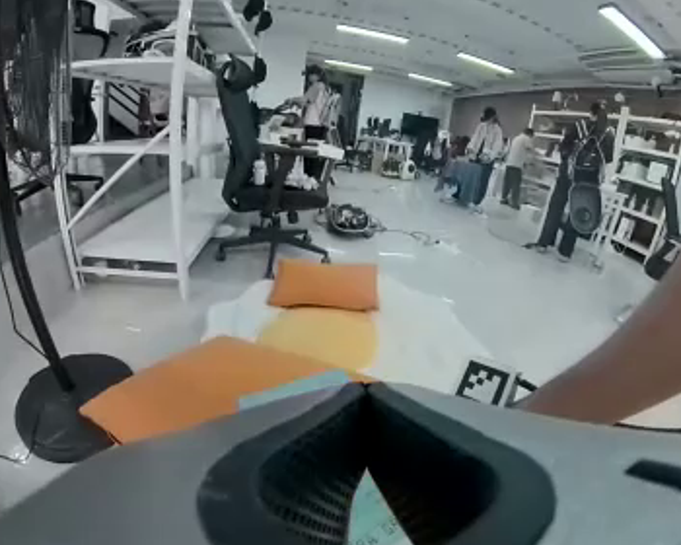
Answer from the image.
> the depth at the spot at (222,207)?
Its depth is about 207.1 cm.
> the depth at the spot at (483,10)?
It's 292.8 cm away.
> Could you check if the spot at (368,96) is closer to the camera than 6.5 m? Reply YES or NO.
YES
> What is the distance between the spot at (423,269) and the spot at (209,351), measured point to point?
That's roughly 162.8 cm.
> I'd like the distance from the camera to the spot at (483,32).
Maybe 357.0 cm.
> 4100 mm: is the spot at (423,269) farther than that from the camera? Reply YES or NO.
NO
